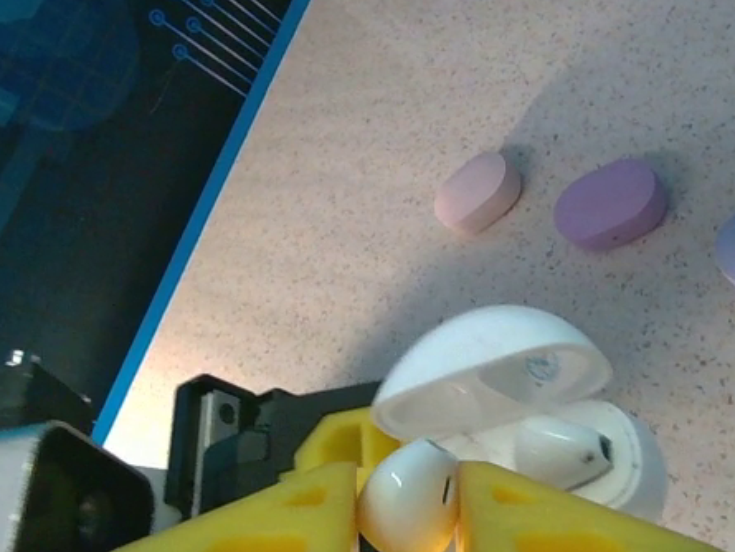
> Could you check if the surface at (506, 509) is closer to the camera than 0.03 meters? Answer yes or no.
no
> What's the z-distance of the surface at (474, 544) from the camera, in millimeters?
around 68 millimeters
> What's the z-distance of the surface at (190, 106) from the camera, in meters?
around 0.777 meters
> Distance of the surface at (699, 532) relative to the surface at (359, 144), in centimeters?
around 40.9 centimeters
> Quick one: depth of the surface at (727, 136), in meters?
around 0.329 meters
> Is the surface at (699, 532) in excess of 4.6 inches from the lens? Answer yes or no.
yes
